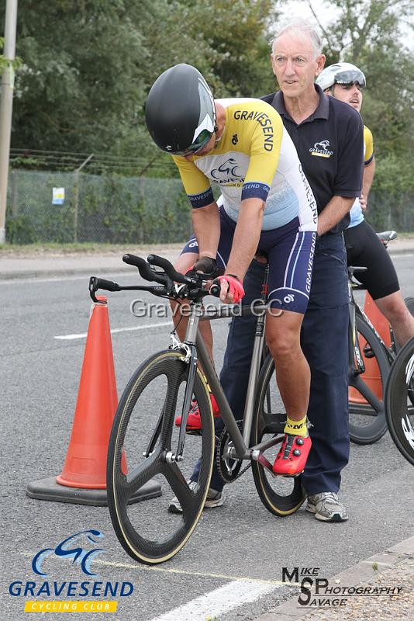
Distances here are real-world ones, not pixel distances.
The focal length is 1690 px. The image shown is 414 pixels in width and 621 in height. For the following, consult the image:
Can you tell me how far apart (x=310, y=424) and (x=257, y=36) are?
61.7 meters

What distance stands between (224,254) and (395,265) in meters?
28.5

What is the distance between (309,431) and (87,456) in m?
1.02

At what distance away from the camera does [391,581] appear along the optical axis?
582 centimetres

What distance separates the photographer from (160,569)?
6243 mm

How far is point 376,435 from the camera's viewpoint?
1008 centimetres

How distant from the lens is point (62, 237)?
38.1m

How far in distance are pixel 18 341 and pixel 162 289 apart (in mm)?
9482

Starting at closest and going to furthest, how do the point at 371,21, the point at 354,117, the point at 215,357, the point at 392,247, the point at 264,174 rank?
the point at 264,174 → the point at 354,117 → the point at 215,357 → the point at 392,247 → the point at 371,21

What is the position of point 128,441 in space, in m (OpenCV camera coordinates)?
(-0.34, 0.56, 7.25)

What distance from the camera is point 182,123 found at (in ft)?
20.0

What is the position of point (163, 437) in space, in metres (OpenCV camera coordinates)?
(-0.16, 0.48, 6.35)

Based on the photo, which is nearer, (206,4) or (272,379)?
(272,379)

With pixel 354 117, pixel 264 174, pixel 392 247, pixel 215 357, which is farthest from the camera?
pixel 392 247

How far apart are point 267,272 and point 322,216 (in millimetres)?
421

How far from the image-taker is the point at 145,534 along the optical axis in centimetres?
633

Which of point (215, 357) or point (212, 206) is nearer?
point (212, 206)

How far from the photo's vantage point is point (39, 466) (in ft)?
28.8

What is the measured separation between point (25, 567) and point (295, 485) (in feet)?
5.74

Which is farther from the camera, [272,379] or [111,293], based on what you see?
[111,293]

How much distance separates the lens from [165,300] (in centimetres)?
2273

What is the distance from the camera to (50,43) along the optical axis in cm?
4038

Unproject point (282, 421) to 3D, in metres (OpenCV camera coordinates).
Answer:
(0.34, 0.49, 7.49)
